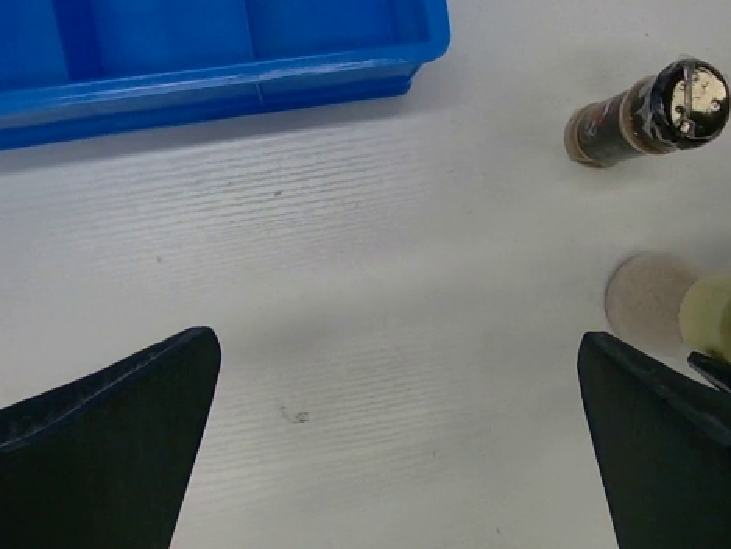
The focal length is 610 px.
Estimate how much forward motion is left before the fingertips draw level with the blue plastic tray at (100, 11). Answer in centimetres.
23.1 centimetres.
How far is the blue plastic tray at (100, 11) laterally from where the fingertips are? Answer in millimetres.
Left 168 millimetres.
